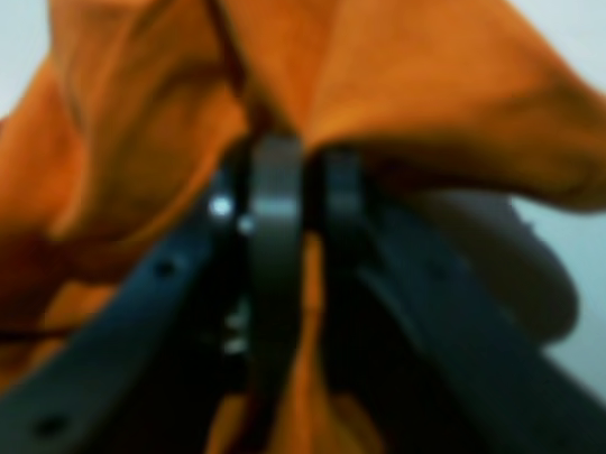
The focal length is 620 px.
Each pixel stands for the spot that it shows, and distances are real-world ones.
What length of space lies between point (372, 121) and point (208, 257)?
0.115 feet

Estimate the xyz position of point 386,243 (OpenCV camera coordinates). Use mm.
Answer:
(12, 2, 87)

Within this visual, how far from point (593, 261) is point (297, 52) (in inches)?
2.92

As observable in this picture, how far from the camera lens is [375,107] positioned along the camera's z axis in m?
0.100

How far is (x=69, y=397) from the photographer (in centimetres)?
6.3

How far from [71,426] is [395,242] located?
0.048 meters

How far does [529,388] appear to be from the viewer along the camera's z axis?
0.063 m

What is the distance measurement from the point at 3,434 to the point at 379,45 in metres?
0.077

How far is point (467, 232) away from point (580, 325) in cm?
2.9

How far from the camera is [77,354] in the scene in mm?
69

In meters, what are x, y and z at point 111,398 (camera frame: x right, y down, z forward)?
(-0.019, 0.017, 0.063)

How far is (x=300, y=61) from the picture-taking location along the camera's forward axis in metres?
0.110

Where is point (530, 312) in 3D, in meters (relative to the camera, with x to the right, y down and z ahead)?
(0.048, 0.018, 0.131)

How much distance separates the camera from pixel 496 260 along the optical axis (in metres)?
0.135

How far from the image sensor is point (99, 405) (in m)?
0.062

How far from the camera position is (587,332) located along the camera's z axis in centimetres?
12.5

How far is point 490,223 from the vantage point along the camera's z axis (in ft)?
0.442
